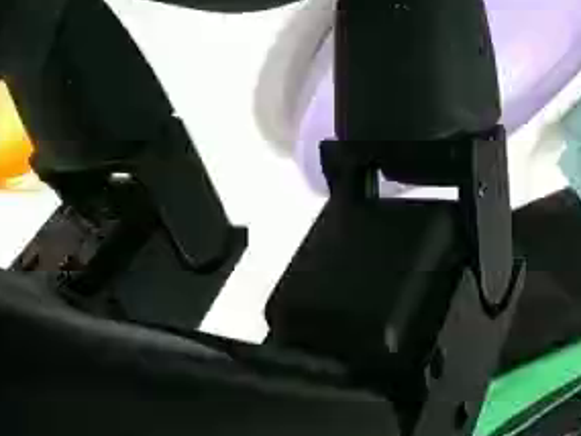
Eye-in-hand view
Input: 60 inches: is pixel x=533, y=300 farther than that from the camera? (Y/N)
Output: N.
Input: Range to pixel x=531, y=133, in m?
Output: 0.553 metres.
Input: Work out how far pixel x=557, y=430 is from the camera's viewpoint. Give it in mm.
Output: 1424 millimetres.
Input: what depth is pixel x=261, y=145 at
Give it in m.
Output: 0.379 metres.
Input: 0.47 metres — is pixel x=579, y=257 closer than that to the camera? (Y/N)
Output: N.
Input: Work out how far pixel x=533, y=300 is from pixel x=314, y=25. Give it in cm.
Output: 72.9 centimetres.
